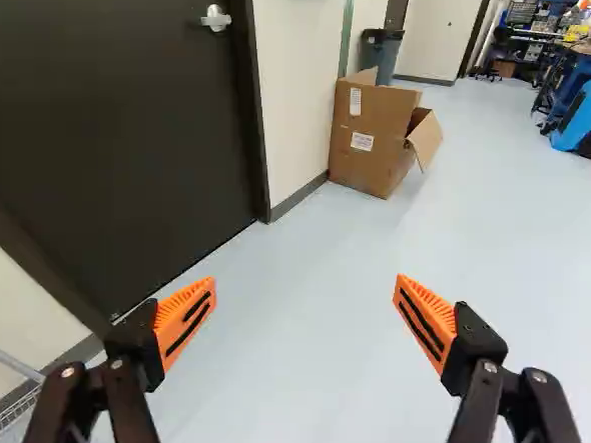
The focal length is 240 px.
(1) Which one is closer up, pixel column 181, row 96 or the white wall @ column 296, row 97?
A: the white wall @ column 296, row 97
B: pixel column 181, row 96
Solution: B
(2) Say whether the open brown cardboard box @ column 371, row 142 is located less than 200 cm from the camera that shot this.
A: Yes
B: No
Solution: A
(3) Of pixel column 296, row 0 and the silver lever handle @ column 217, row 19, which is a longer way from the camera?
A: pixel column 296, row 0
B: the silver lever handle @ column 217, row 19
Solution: A
